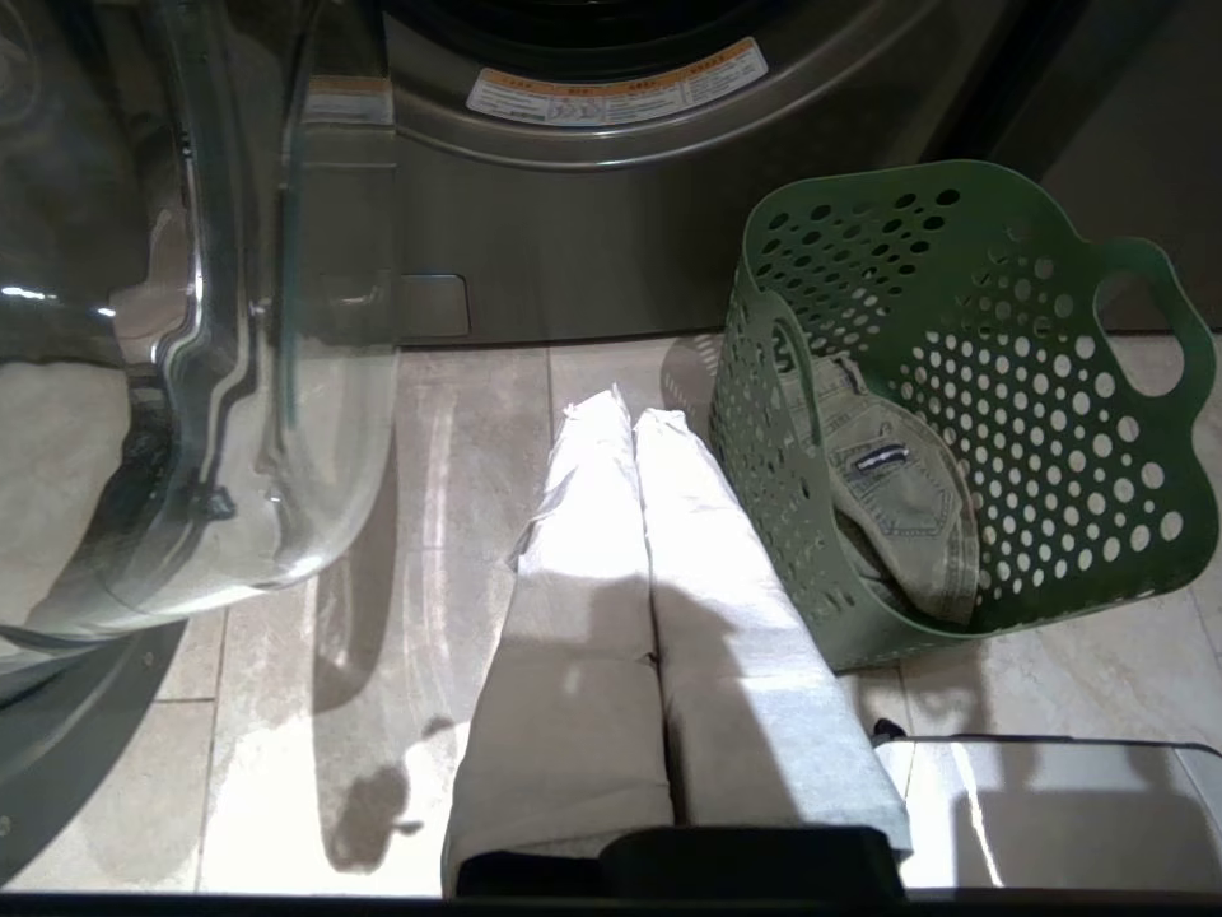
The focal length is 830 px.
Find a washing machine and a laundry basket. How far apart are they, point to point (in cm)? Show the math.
Washing machine: pixel (607, 119), depth ≈ 68.5 cm
Laundry basket: pixel (924, 271), depth ≈ 79.2 cm
Gap across the image ≈ 32.9 cm
Depth gap = 79.2 − 68.5 = 10.7 cm
Total distance = √(gap across the image² + depth gap²) = √(32.9² + 10.7²) = 34.6 cm
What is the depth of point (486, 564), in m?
0.854
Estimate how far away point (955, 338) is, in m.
0.804
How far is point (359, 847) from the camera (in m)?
0.741
